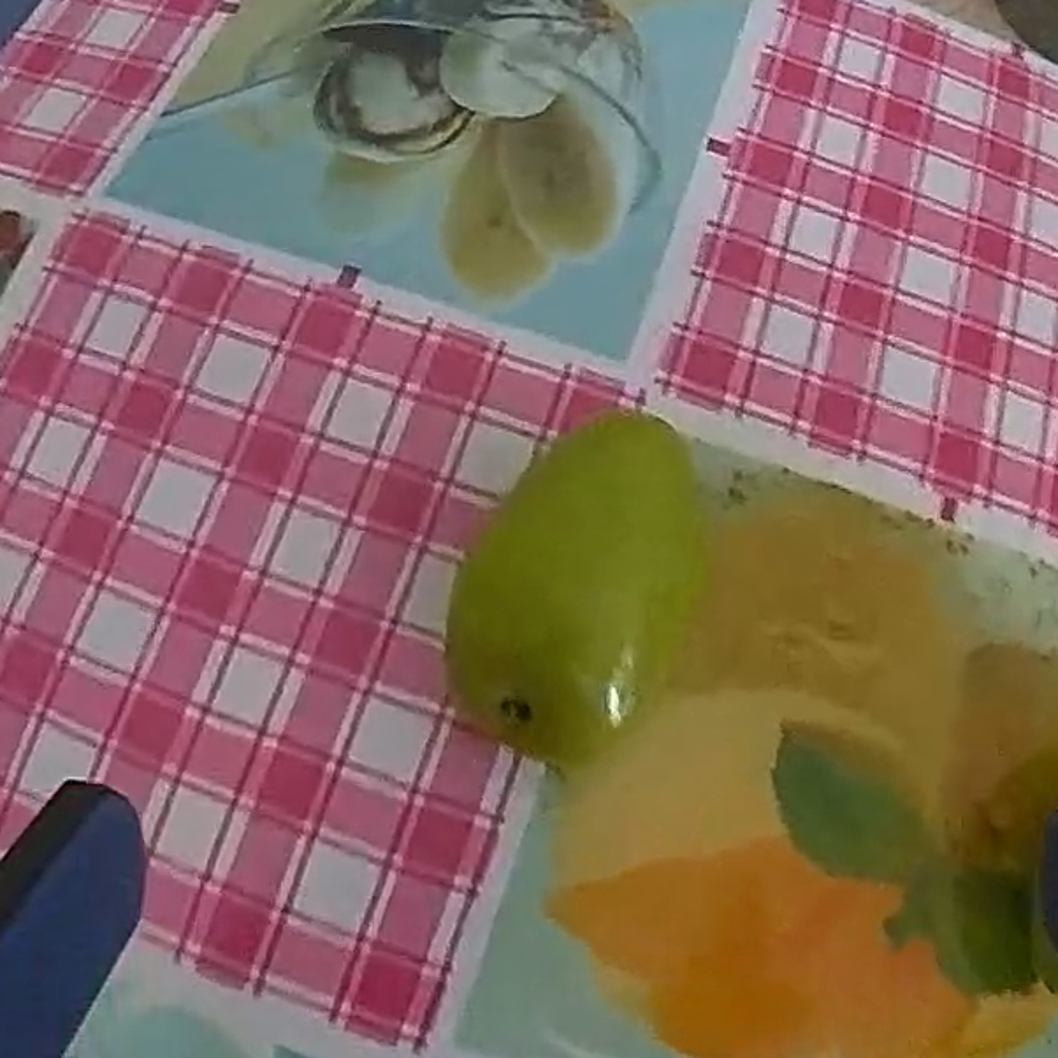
So how long's the green oval fruit @ (579,589)?

5.5 centimetres

teleop here, will the green oval fruit @ (579,589) fit between the pads at 1.4 centimetres open? (Y/N)

N

The green oval fruit @ (579,589) — depth?

15.5 centimetres

